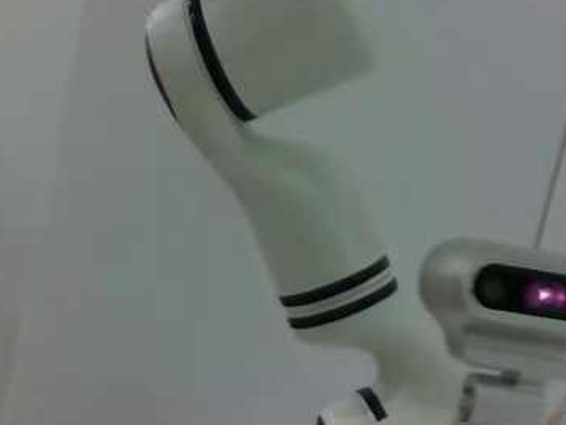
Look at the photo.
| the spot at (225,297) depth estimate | 731 millimetres. |
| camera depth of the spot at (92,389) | 747 millimetres. |
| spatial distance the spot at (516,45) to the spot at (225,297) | 282 millimetres. |
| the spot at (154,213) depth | 726 millimetres. |
